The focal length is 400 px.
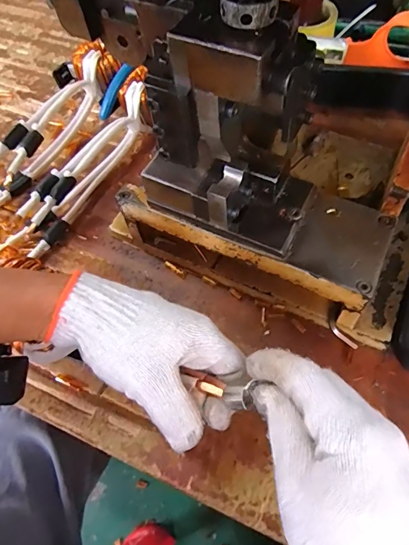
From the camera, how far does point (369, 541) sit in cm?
19.0

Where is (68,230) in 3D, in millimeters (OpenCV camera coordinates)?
(-159, -50, 472)

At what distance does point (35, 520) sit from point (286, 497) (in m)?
0.328

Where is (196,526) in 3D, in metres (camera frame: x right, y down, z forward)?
(-0.016, 0.577, 0.943)

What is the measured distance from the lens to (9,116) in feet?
1.876

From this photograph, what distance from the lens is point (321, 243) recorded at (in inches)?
13.09

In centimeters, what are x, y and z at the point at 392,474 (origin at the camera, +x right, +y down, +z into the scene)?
(9.4, 10.0, 19.9)

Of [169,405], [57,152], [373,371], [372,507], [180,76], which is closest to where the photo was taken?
[372,507]

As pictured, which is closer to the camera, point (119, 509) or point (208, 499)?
point (208, 499)

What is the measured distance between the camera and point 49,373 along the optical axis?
0.384 meters

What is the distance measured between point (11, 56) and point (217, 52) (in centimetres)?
59.7

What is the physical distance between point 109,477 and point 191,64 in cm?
101.5

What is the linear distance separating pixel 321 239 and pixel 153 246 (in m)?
0.185

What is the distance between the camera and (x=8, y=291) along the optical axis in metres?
0.261

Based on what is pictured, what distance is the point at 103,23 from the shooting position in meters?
0.273

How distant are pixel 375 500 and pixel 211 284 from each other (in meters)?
0.254

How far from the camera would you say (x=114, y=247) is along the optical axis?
0.454 m

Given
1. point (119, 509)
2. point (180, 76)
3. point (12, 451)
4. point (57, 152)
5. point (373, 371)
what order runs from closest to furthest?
point (180, 76)
point (373, 371)
point (12, 451)
point (57, 152)
point (119, 509)

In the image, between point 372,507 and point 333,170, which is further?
point 333,170

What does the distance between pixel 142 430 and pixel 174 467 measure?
0.041 metres

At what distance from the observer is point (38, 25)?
68.5cm

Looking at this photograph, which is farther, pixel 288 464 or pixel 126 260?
pixel 126 260

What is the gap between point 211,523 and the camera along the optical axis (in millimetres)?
942
